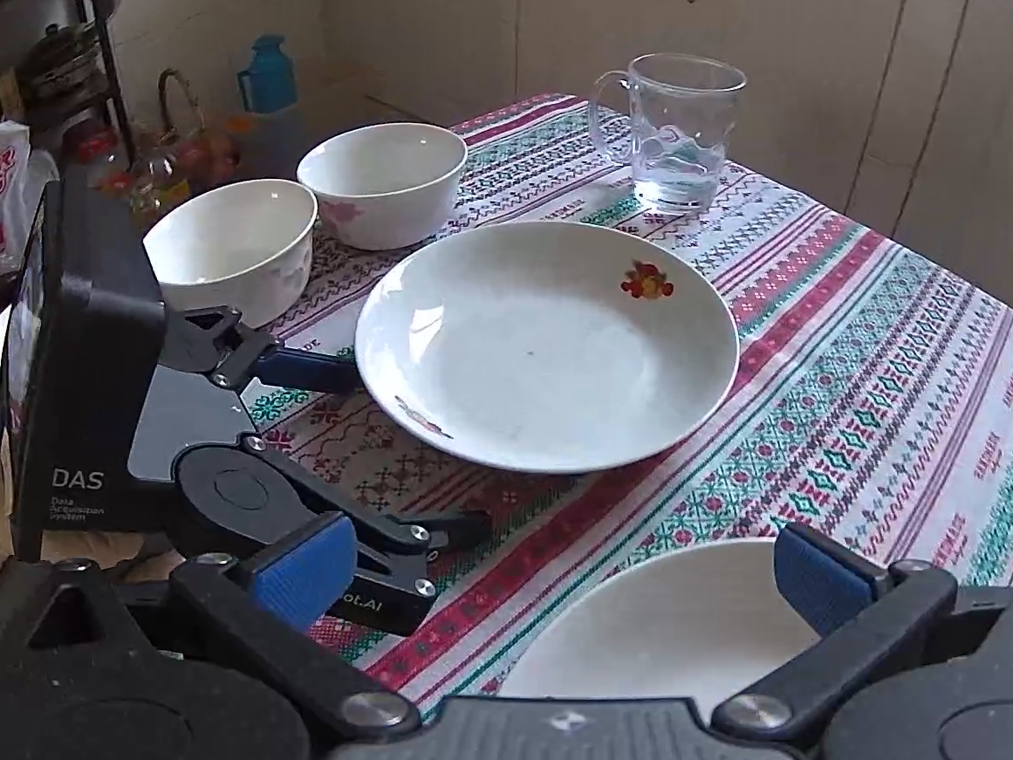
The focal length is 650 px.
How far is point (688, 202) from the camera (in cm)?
44.0
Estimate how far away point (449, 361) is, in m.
0.330
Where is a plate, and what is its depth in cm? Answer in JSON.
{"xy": [519, 345], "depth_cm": 34.1}
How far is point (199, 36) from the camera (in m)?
1.382
